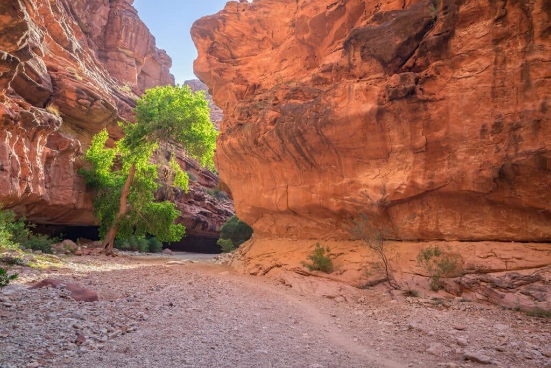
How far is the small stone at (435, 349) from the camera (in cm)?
388.5
